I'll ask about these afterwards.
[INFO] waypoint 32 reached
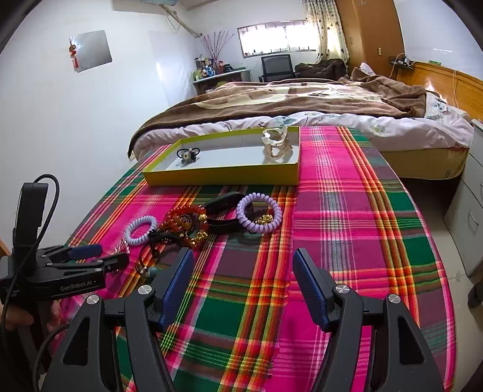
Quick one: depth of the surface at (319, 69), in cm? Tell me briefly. Estimated at 189.3 cm.
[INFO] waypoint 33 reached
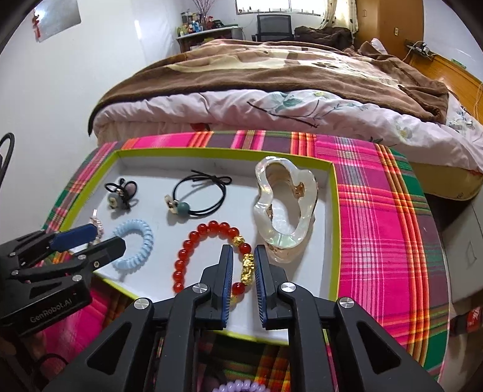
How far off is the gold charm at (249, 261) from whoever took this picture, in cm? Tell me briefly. Somewhere near 13.7 cm.
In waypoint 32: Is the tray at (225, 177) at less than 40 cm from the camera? yes
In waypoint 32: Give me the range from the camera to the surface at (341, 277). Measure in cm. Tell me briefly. Depth: 13.8 cm.
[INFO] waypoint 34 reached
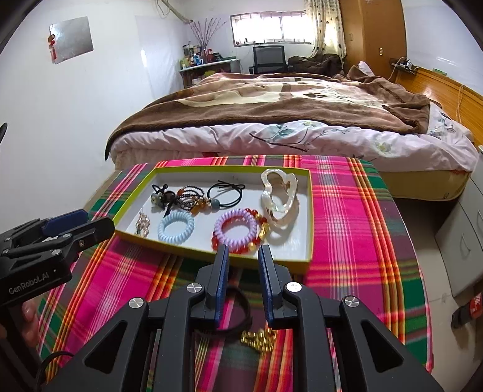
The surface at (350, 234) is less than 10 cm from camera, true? no
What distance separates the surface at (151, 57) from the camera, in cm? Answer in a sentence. I'd estimate 152.0 cm.
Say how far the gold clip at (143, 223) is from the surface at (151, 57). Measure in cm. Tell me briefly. roughly 220.0 cm
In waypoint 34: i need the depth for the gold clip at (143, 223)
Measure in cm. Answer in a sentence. The depth is 26.6 cm.
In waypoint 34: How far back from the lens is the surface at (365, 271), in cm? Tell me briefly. About 17.1 cm.
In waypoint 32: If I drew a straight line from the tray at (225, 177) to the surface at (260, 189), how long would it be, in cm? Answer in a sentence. They're about 5.5 cm apart.
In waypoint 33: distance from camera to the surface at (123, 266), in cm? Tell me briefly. Roughly 14.5 cm from the viewpoint.
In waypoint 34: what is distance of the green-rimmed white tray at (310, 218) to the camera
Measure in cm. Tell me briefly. Somewhere near 20.9 cm.
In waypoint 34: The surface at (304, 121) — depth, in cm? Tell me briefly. About 59.9 cm.
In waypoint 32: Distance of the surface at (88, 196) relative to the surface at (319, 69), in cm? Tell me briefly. Estimated: 278.5 cm.
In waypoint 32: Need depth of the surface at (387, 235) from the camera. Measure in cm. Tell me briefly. Around 15.3 cm.
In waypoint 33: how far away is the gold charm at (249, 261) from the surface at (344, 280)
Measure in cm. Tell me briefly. Somewhere around 7.9 cm.
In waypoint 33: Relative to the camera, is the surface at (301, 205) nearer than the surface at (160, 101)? yes
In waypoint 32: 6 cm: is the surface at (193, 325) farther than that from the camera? yes
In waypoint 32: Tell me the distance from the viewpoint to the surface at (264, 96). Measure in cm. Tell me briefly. Estimated at 105.0 cm.
